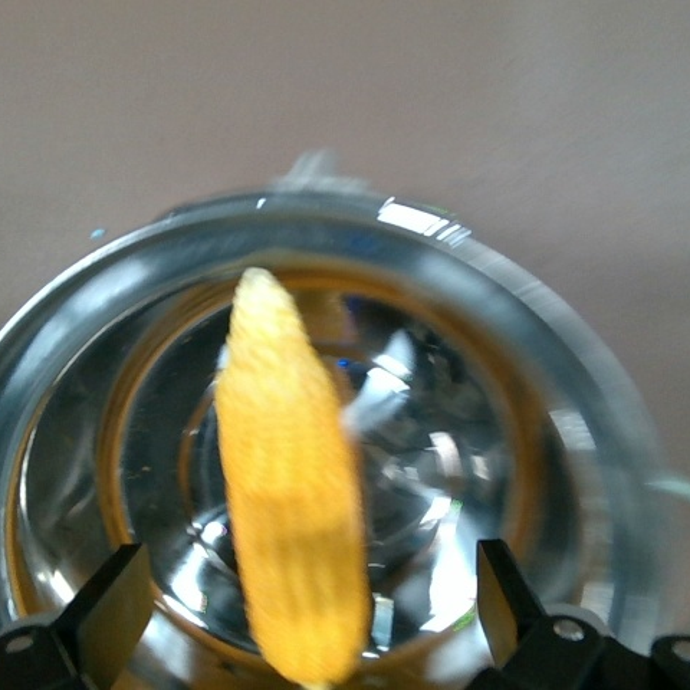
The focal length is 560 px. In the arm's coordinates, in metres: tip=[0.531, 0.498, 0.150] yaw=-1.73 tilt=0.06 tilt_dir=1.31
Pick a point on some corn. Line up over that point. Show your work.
Corn: pixel (293, 485)
Where the gripper would land: (325, 513)
Gap right in the image ≈ -0.010 m
Gap up in the image ≈ 0.012 m
Image right, in the arm's axes = (cos(yaw), sin(yaw)) = (cos(-1.73), sin(-1.73)) = (-0.159, -0.987)
Image up, in the arm's axes = (-sin(yaw), cos(yaw)) = (0.987, -0.159)
Move = gap right · image right + gap up · image up = -0.010 · (-0.159, -0.987) + 0.012 · (0.987, -0.159) = (0.013, 0.008) m
New position = tip + move = (0.531, 0.498) + (0.013, 0.008) = (0.544, 0.506) m
Length of the move = √(0.013² + 0.008²) = 0.015 m
Lined up before moving (within 0.02 m)? 0.015 < 0.02, so yes
